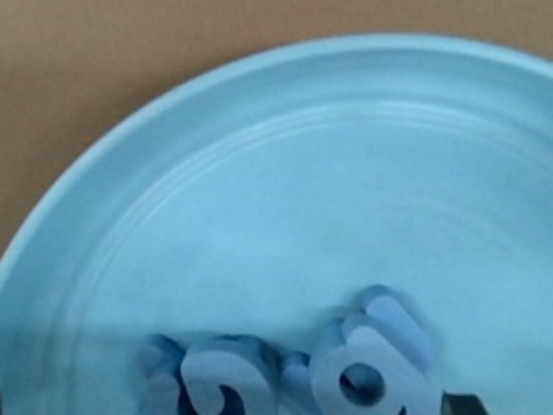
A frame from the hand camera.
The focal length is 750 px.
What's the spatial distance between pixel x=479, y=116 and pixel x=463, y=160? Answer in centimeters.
1.2 centimeters
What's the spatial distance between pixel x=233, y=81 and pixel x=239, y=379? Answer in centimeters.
7.1 centimeters
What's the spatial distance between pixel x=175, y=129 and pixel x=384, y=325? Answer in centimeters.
7.1 centimeters
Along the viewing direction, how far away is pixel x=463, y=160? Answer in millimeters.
181 millimeters
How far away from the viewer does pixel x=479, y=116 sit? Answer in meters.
0.175 meters
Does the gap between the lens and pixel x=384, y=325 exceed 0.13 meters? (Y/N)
Y
